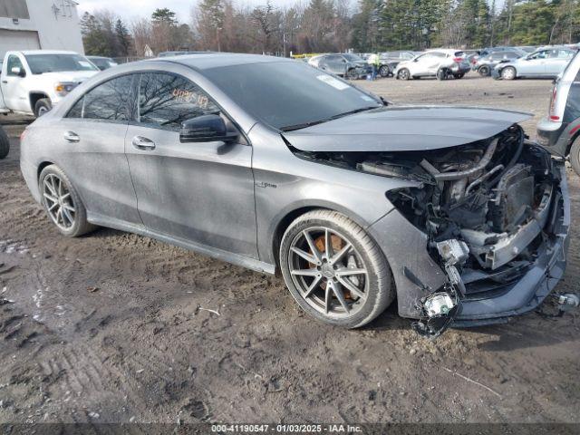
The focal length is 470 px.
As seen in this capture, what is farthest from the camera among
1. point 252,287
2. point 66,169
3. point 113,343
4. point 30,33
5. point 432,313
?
point 30,33

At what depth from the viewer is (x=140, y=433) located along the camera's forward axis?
93.3 inches

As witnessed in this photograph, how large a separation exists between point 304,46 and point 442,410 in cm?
7411

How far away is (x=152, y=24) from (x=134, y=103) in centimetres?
7434

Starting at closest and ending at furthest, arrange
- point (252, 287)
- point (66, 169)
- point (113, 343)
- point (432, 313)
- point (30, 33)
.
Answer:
point (432, 313) < point (113, 343) < point (252, 287) < point (66, 169) < point (30, 33)

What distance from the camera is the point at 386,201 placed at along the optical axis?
8.73 feet

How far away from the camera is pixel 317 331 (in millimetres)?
3125

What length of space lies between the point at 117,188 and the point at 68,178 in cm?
76

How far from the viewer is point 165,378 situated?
9.05ft

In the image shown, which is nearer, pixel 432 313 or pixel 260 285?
pixel 432 313

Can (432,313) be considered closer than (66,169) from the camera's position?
Yes

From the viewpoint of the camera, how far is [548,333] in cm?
298

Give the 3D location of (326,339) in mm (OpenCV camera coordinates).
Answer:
(235, 781, 3031)

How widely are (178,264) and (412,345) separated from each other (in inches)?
86.3

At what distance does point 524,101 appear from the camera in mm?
14656

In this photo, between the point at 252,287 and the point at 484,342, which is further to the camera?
the point at 252,287

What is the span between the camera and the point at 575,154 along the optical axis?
19.7 feet

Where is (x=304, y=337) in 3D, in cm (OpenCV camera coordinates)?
(9, 78, 307)

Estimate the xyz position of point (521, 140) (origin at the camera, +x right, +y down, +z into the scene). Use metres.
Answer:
(1.78, -0.60, 3.63)

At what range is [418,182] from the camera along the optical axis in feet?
8.84

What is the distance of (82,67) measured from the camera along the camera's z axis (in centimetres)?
1205

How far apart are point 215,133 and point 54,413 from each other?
1.86 m

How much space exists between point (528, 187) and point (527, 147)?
45 centimetres
